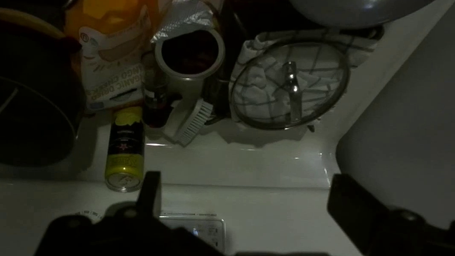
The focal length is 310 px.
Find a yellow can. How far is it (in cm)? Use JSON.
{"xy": [125, 156], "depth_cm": 46.3}
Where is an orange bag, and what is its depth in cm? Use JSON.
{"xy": [111, 51], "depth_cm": 38.6}
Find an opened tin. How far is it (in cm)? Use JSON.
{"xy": [188, 77], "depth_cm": 41.2}
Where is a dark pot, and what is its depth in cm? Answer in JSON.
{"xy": [3, 117], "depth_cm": 42.0}
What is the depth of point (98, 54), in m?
0.378
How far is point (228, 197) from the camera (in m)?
0.531
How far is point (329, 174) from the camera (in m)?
0.619
